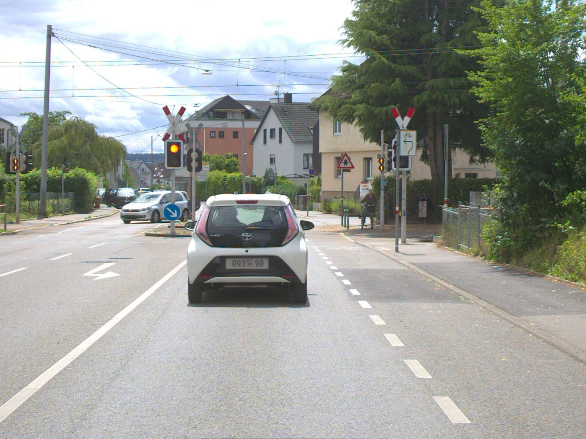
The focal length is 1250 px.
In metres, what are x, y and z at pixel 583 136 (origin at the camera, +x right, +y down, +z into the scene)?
(5.21, -1.48, 22.64)

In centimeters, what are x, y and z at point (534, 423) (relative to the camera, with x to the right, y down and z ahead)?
(160, 135, 837)

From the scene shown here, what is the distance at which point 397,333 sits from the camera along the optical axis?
1348 centimetres

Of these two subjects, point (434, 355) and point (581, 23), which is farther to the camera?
point (581, 23)

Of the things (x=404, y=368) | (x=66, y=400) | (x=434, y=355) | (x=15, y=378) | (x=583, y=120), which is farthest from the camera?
(x=583, y=120)

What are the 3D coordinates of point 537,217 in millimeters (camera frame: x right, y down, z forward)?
(4876, -49, 25101)

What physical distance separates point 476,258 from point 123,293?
37.8 feet

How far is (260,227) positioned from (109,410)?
310 inches

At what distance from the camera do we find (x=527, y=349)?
40.4 ft

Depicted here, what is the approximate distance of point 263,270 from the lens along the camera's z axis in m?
16.2

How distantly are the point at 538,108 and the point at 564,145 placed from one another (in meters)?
0.96

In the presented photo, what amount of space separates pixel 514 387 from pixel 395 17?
1722 inches

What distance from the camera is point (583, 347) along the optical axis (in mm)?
12261

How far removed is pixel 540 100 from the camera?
2414cm

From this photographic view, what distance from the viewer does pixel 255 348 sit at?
12081 mm

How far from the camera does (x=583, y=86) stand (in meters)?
23.5

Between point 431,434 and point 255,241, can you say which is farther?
point 255,241

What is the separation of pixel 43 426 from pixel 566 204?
1873 cm

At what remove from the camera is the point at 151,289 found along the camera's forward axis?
1908 centimetres

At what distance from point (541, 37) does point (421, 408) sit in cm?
1632

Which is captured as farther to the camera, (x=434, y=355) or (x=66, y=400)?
(x=434, y=355)

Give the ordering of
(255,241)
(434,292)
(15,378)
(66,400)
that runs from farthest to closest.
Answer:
(434,292), (255,241), (15,378), (66,400)

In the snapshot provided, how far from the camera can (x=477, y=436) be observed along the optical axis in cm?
790
